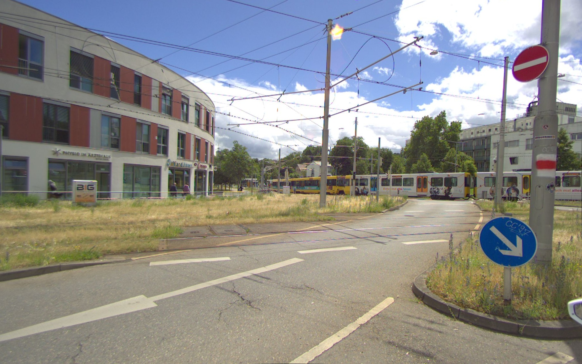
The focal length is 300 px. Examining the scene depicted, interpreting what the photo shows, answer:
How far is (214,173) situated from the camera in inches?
2097

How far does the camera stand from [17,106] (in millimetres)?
19272

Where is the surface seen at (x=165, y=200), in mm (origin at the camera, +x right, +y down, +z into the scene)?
(-8056, 1002, 18888)

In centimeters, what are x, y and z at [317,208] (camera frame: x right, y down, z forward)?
(127, 121, 1536)

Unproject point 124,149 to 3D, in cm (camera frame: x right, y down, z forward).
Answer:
(-1448, -288, 2555)

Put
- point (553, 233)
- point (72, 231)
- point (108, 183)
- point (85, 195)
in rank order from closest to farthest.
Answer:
point (72, 231) < point (553, 233) < point (85, 195) < point (108, 183)

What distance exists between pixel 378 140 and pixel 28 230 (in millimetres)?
17796

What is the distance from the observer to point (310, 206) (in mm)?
15675

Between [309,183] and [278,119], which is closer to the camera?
[278,119]

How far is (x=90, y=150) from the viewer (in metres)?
23.1

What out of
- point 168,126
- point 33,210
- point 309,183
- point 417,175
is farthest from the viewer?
point 309,183

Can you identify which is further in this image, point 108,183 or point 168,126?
point 168,126

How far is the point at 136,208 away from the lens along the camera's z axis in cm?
1365

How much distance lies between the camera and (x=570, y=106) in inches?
2776

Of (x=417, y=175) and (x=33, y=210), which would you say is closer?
(x=33, y=210)

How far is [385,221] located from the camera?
11633mm

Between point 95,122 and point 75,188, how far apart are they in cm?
920

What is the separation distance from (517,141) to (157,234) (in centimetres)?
7790

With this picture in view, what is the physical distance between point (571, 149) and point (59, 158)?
69.6m

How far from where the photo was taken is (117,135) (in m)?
25.1

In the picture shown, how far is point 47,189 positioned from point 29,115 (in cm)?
485

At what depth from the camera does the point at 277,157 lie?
1881 inches

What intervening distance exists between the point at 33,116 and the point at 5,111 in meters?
1.34
